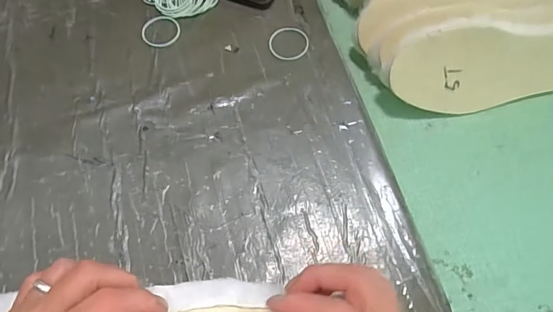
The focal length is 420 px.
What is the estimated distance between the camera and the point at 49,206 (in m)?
0.385

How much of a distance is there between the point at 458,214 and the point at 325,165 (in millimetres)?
148

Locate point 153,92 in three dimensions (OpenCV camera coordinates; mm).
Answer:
(-127, -65, 431)

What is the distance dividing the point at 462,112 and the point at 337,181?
177 mm

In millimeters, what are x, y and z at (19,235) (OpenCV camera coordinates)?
(-229, 71, 372)

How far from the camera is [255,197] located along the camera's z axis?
38.2 cm

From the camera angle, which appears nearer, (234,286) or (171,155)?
(234,286)

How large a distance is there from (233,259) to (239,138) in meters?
0.115

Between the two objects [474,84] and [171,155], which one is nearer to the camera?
[171,155]

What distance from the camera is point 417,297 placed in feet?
1.111

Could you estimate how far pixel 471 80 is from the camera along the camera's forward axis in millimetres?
441

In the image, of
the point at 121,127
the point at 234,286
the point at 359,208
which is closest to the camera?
the point at 234,286

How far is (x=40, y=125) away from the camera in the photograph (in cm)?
42.0

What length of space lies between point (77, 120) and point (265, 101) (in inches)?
7.45

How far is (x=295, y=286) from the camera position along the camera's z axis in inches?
10.31

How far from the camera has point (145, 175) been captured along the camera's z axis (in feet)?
1.296

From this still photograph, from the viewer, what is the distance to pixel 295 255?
0.359m

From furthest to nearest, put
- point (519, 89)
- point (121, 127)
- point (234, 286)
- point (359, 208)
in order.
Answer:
1. point (519, 89)
2. point (121, 127)
3. point (359, 208)
4. point (234, 286)

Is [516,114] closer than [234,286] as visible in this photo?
No

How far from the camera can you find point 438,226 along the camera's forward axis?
1.358ft

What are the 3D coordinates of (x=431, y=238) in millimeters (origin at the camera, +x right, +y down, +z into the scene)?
(152, 81, 410)

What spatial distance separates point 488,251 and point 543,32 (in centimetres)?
23.3

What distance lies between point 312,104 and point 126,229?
0.688 ft
